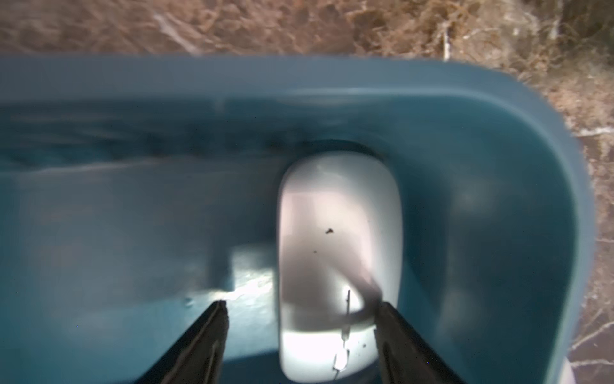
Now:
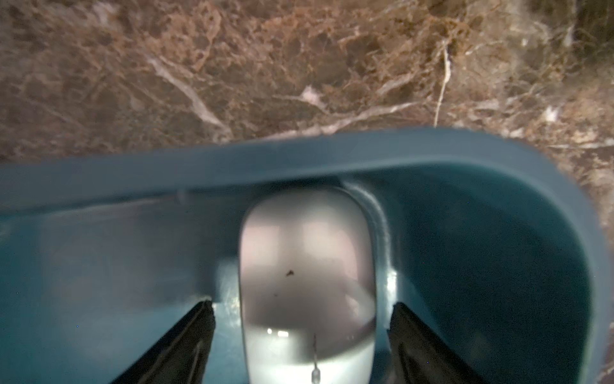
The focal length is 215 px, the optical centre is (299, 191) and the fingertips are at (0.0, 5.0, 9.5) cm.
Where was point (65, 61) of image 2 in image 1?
[65, 9]
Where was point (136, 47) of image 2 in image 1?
[142, 1]
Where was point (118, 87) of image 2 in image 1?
[121, 42]
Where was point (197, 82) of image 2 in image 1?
[204, 44]
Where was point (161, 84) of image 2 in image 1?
[166, 43]
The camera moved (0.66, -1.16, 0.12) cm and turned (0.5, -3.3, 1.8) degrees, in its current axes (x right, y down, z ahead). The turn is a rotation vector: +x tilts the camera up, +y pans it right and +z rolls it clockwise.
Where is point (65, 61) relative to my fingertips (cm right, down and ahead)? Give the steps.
In image 1: (65, 9)
Lens distortion: small, but non-square pixels can throw off triangulation
Depth by eye ≈ 7.8 cm
Right of the camera ≈ -8.5 cm
Down from the camera ≈ -4.4 cm
Offset = (right, down, depth) − fingertips = (-8.5, -4.4, 7.8) − (0.0, 5.0, 9.5) = (-8.5, -9.4, -1.7) cm
Between the fingers? no
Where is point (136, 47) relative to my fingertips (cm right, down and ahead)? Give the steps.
In image 1: (142, 1)
Lens distortion: small, but non-square pixels can throw off triangulation
Depth by eye ≈ 8.0 cm
Right of the camera ≈ -6.1 cm
Down from the camera ≈ -5.0 cm
Offset = (right, down, depth) − fingertips = (-6.1, -5.0, 8.0) − (0.0, 5.0, 9.5) = (-6.1, -10.0, -1.5) cm
Between the fingers? no
